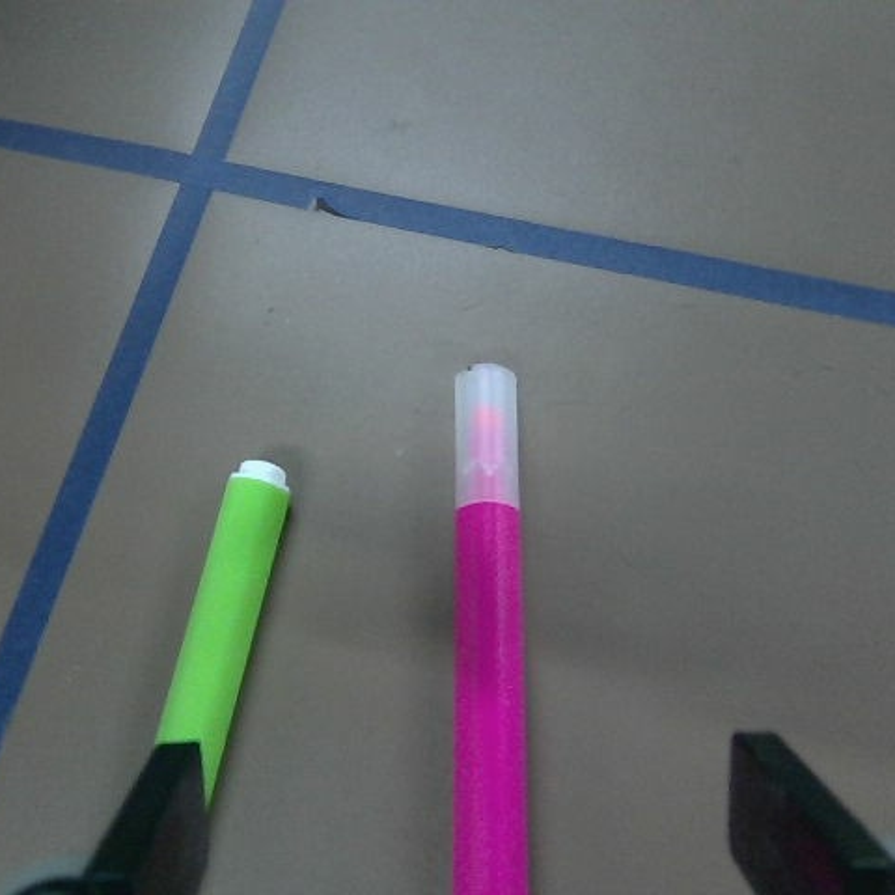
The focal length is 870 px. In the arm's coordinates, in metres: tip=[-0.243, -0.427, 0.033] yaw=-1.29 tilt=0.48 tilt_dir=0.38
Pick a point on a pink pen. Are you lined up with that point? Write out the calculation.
Pink pen: pixel (491, 858)
Going straight down, the gripper lands at: (460, 762)
Error right in the image ≈ 0.005 m
Error up in the image ≈ -0.019 m
Image right, in the arm's axes = (cos(yaw), sin(yaw)) = (cos(-1.29), sin(-1.29)) = (0.277, -0.961)
Image up, in the arm's axes = (-sin(yaw), cos(yaw)) = (0.961, 0.277)
Move = error right × image right + error up × image up = 0.005 × (0.277, -0.961) + (-0.019) × (0.961, 0.277) = (-0.017, -0.010) m
Target = tip + move = (-0.243, -0.427) + (-0.017, -0.010) = (-0.260, -0.437) m
Length of the move = √((-0.017)² + (-0.010)²) = 0.01972 m
Lined up (within 0.02 m)? 0.01972 < 0.02, so yes
